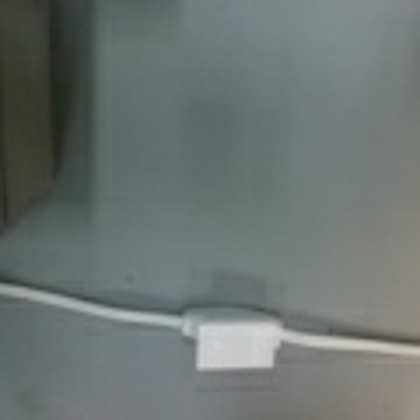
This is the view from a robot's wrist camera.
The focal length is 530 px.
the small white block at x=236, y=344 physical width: 33 millimetres
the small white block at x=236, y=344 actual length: 49 millimetres
